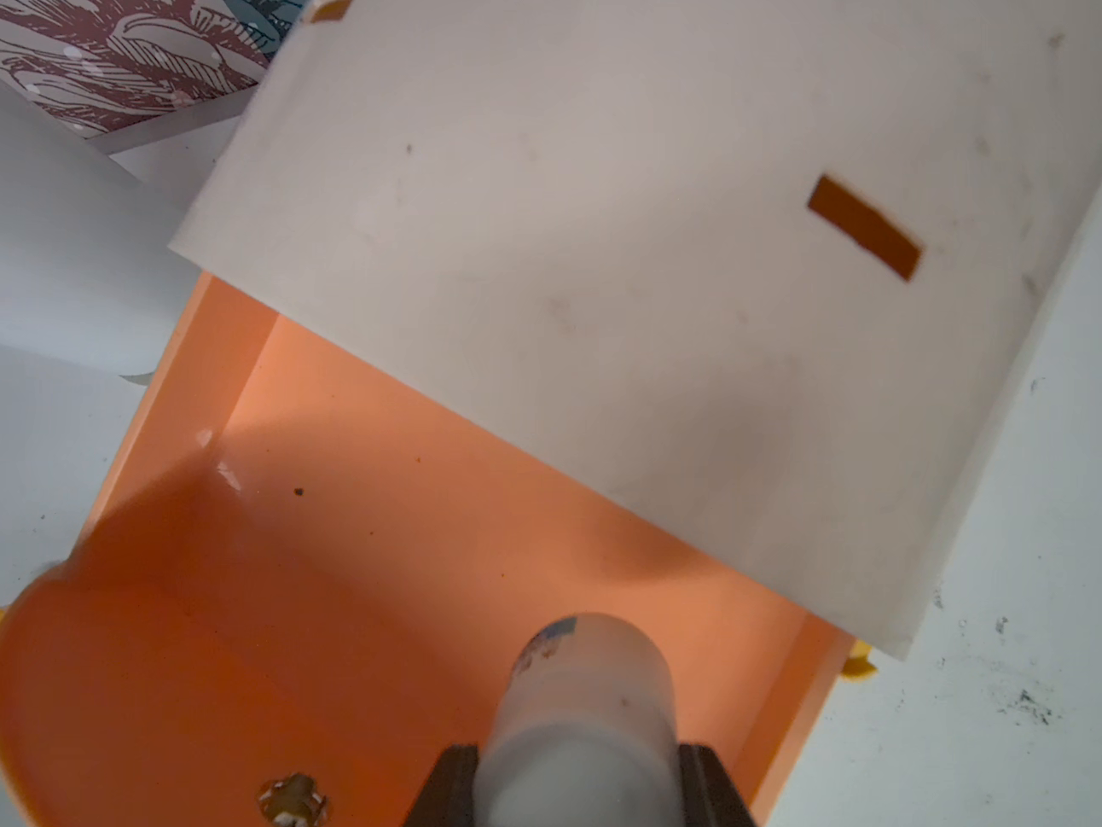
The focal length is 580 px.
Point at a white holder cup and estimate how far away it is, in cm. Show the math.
Location: (580, 818)
Edge pixels: (476, 773), (678, 765)
Apparent size = √((678 - 476)² + (773 - 765)²) = 202 px
Physical size ≈ 2.8 cm
Depth = focal length × physical size / apparent size = 580 × 2.8 / 202 = 8.0 cm
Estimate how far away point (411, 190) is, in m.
0.098
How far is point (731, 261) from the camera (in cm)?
9.1
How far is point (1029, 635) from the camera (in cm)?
29.1
